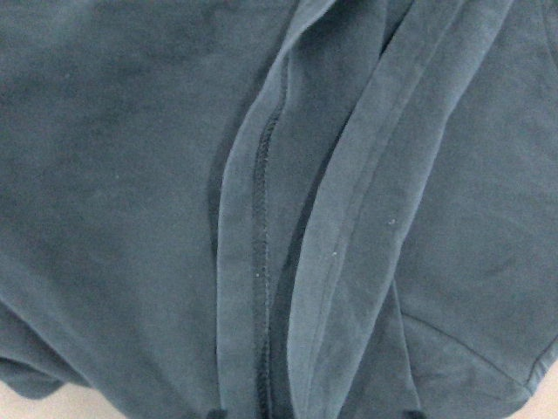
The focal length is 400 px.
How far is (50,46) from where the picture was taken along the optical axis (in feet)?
0.591

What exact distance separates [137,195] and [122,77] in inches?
2.17

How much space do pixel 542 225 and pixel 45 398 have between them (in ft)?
0.834

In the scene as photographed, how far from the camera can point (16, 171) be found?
0.575ft

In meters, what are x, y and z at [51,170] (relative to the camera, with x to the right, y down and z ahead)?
(-0.102, -0.017, 0.179)

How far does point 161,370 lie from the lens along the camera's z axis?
176 mm

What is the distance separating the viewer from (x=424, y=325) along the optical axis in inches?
7.86

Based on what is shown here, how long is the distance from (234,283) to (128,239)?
5.1 cm

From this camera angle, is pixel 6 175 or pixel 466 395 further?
pixel 466 395

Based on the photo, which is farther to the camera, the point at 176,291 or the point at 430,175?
the point at 430,175

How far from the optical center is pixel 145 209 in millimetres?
181

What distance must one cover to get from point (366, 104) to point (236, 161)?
7.0cm

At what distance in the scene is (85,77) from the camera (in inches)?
7.21

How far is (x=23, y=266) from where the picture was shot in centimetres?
16.5

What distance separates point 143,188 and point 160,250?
0.029 m

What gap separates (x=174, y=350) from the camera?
6.99 inches

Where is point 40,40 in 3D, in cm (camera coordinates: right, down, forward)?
(-10.7, -7.5, 17.9)

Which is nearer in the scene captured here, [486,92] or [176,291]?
[176,291]

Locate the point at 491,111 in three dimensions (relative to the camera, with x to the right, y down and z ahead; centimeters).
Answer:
(10.7, -4.9, 20.4)

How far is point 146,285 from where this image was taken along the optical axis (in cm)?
17.8

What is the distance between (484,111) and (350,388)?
152 millimetres
